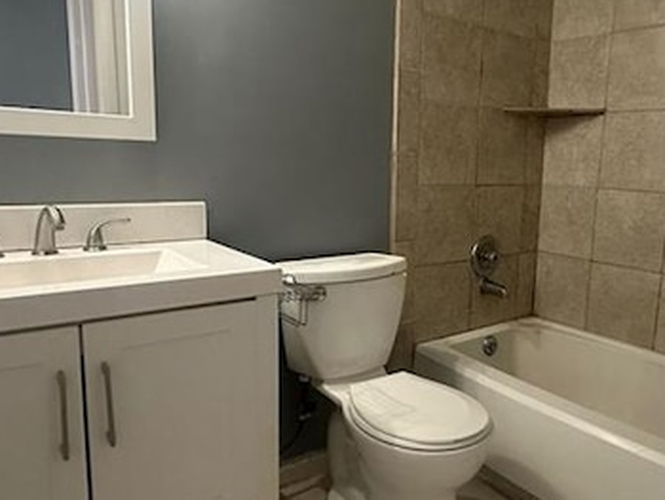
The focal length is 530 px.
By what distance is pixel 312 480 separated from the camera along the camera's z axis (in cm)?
192

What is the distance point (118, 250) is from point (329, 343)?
24.4 inches

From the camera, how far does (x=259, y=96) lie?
1661mm

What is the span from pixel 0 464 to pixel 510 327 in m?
1.80

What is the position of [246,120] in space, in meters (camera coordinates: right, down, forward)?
(-0.24, -0.39, 1.65)

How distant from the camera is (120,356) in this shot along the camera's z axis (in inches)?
42.6

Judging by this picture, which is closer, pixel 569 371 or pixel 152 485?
pixel 152 485

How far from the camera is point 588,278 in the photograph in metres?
2.13

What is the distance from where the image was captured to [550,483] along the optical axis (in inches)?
60.3

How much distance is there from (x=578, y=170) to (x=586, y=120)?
21cm

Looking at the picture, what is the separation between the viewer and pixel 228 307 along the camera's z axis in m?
1.17

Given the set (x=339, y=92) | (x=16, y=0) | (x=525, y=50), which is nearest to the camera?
(x=16, y=0)

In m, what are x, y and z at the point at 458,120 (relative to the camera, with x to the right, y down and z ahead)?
(0.50, -0.50, 2.01)

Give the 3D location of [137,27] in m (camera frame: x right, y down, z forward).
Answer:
(-0.49, -0.58, 1.49)

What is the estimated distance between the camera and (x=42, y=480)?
1047 millimetres

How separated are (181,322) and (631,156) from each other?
1759 millimetres

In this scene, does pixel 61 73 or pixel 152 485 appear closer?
pixel 152 485

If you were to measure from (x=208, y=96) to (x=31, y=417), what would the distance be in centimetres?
94

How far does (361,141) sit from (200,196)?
0.57 m

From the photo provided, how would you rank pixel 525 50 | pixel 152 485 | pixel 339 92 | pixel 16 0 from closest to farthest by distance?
pixel 152 485 < pixel 16 0 < pixel 339 92 < pixel 525 50

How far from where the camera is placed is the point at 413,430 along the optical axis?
1315 millimetres

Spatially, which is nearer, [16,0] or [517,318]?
[16,0]

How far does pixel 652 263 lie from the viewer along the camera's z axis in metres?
1.90
